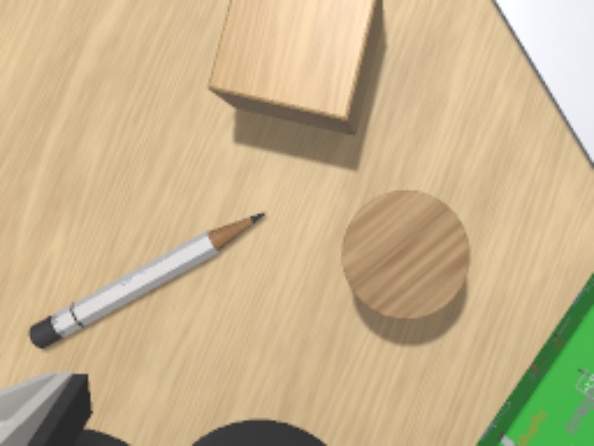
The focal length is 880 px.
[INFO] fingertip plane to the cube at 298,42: 21.9 cm.
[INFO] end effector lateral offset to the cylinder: Right 0.3 cm.
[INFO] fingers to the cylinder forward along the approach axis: 19.7 cm.
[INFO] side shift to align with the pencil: Left 10.1 cm.
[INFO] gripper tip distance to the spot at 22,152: 30.2 cm.
